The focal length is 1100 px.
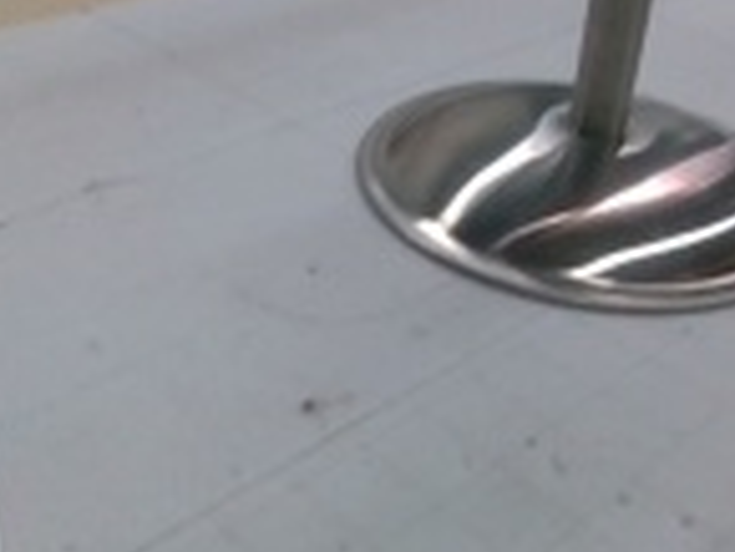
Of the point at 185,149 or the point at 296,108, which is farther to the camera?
the point at 296,108

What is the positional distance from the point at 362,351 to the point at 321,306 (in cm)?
2.1

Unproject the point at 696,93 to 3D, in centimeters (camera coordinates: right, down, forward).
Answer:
(13.0, -7.2, 43.3)

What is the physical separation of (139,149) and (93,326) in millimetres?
97

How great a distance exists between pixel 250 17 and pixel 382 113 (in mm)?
100

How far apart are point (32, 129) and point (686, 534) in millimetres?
245

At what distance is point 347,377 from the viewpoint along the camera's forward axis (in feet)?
0.887

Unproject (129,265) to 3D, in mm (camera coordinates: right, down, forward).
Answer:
(-65, -3, 304)

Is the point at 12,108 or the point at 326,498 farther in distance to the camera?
the point at 12,108

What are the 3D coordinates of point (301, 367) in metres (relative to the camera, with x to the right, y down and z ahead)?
(-0.016, 0.023, 0.273)

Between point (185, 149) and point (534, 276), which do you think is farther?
point (185, 149)

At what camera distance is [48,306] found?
28.6 centimetres

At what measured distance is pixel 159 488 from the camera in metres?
0.235

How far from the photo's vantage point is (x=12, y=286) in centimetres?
29.3

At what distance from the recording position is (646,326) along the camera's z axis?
29.7 cm

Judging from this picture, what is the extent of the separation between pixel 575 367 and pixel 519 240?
0.052 metres

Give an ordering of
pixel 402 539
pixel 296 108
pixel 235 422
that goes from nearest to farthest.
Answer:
pixel 402 539, pixel 235 422, pixel 296 108

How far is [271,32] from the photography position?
0.450 meters

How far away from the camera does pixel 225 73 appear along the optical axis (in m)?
0.416

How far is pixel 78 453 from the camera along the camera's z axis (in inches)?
9.52

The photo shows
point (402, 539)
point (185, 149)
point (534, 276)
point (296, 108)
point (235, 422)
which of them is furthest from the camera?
point (296, 108)

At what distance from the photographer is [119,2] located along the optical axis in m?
0.466

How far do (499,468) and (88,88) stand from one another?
0.225m
